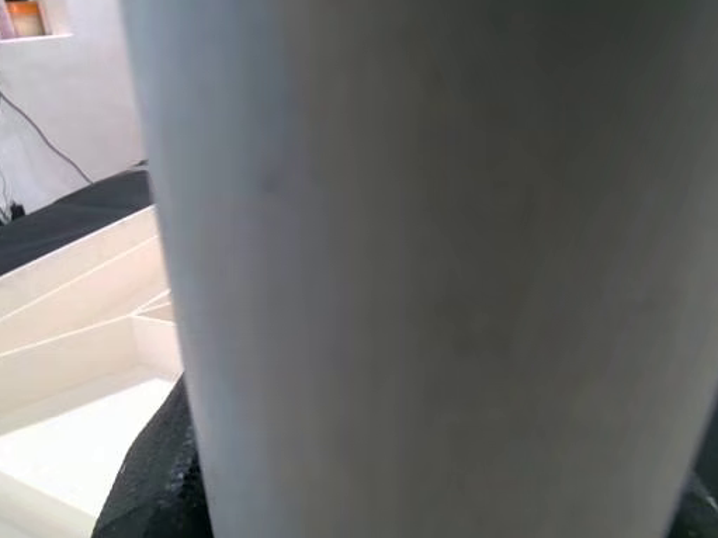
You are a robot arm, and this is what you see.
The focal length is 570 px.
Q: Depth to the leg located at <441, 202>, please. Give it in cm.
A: 4.3 cm
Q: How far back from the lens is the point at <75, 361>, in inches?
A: 11.1 in
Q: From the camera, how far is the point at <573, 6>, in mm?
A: 38 mm
